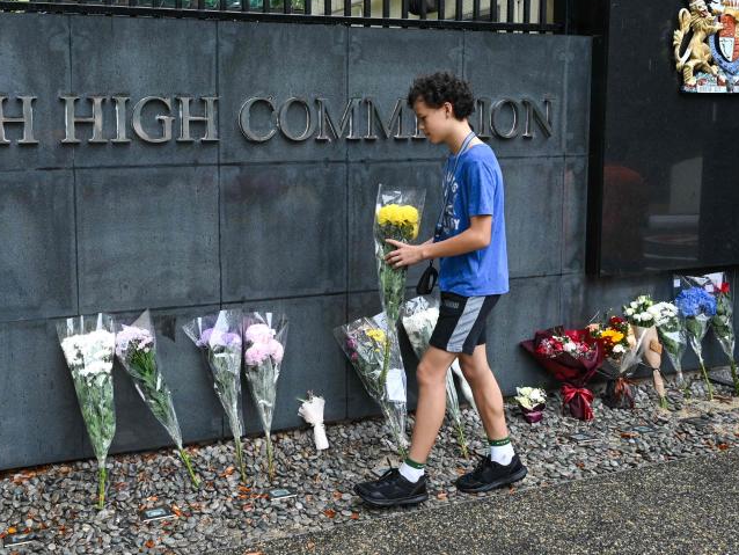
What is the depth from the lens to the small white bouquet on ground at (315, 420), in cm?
408.2
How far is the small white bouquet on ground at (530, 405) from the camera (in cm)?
439.5
